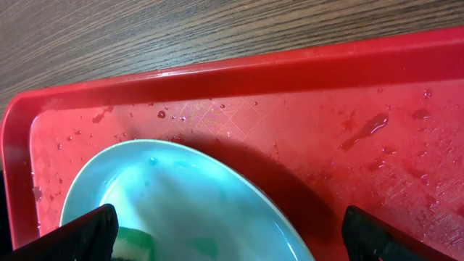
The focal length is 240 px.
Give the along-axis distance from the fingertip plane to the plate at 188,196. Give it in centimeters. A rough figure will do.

Estimated 3cm.

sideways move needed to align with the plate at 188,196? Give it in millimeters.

23mm left, roughly.

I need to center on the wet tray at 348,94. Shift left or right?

Pretty sure it's right.

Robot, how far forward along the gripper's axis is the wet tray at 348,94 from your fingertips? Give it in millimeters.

Around 25mm forward.

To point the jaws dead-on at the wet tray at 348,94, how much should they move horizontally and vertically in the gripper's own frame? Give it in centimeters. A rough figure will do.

The gripper should go 5cm right and 4cm up.

